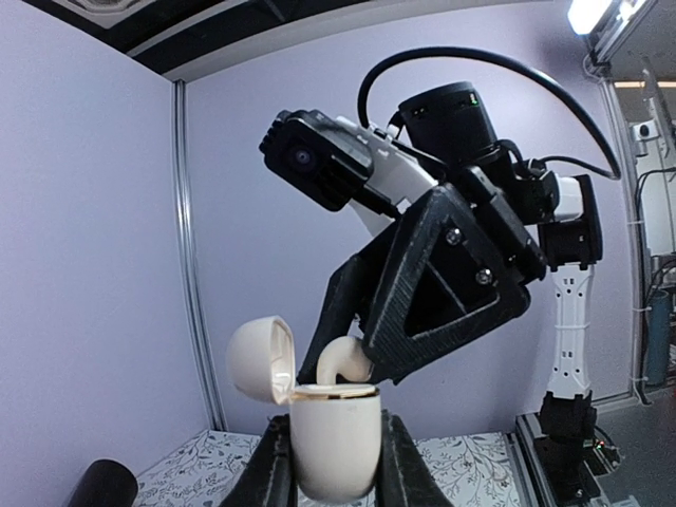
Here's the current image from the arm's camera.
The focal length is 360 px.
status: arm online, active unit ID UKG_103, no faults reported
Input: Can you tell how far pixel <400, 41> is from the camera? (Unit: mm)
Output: 709 millimeters
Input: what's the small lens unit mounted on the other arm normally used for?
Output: capturing images or video
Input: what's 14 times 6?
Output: 84
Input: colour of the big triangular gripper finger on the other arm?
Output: black
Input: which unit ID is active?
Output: UKG_103
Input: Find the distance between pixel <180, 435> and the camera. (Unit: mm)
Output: 719 millimeters
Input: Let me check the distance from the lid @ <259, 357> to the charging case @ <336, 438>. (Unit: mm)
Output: 25 millimeters
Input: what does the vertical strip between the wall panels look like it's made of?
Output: It looks like metal, probably aluminium.
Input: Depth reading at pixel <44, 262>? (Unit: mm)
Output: 478 millimeters
